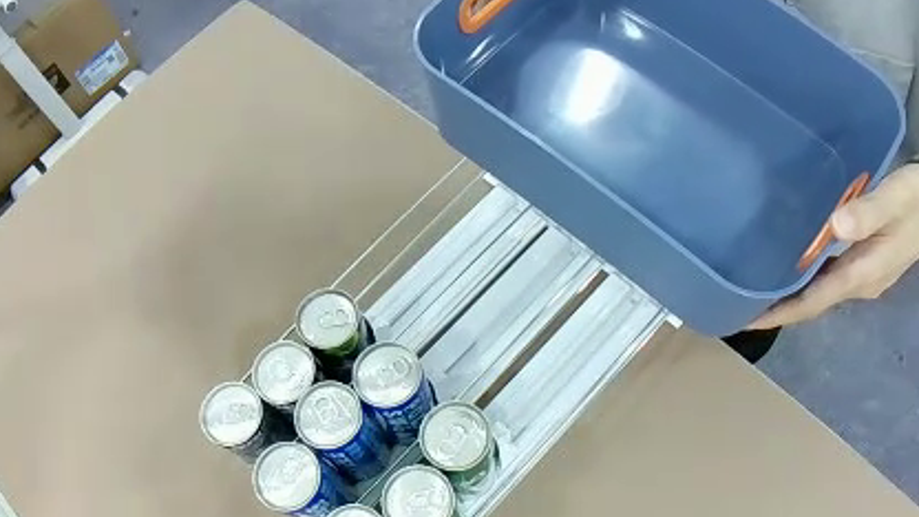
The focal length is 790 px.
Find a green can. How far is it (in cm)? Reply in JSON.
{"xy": [458, 442], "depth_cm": 56.0}
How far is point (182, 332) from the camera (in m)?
0.769
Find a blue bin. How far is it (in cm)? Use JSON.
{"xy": [630, 85], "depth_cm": 55.0}
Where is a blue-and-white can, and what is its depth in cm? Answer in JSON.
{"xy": [292, 480], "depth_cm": 56.1}
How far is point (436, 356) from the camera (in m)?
0.728
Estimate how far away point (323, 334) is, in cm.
61.9
